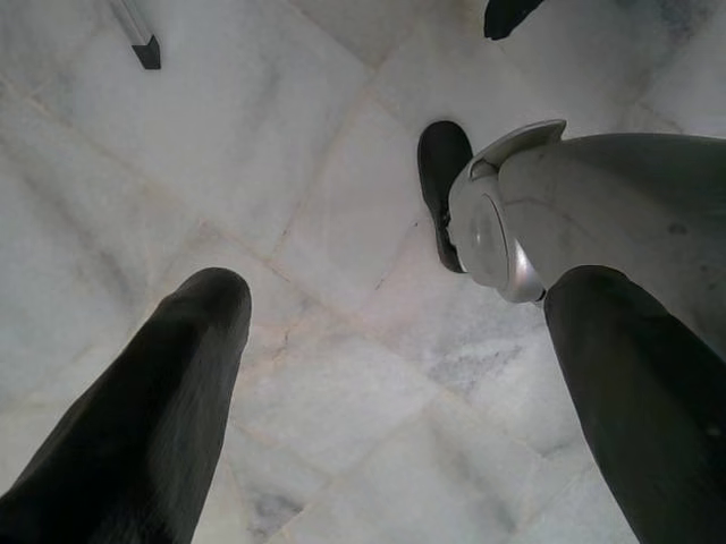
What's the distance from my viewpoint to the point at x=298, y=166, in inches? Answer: 22.4
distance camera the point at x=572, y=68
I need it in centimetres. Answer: 53.2
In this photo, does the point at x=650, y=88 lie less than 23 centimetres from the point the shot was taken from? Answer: No.
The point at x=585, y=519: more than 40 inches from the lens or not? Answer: No.
